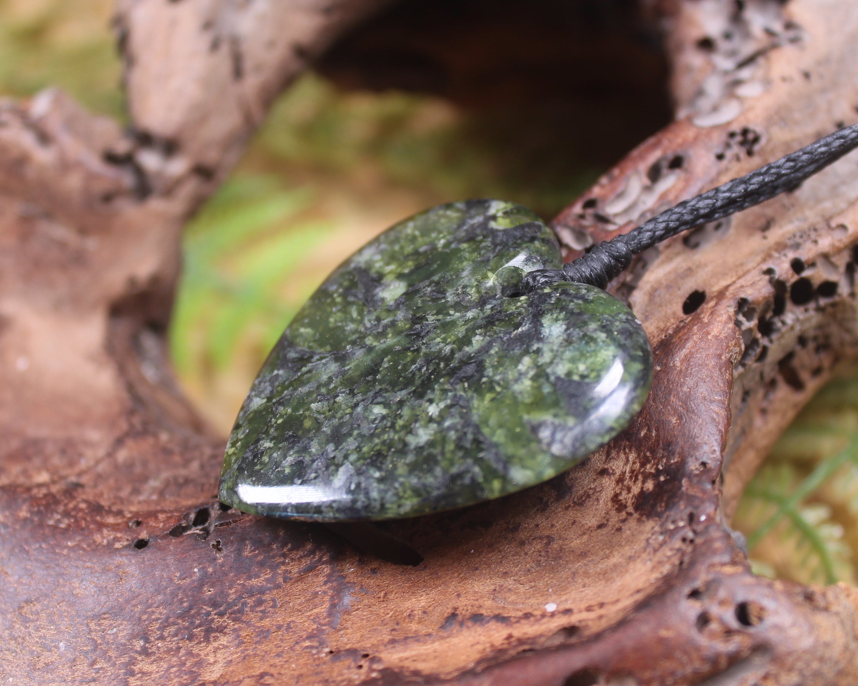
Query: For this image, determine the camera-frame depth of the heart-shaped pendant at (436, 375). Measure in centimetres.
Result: The estimated depth of the heart-shaped pendant at (436, 375) from the camera is 9.0 cm.
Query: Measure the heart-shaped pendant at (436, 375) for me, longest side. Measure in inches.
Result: At its longest, the heart-shaped pendant at (436, 375) measures roughly 1.5 in.
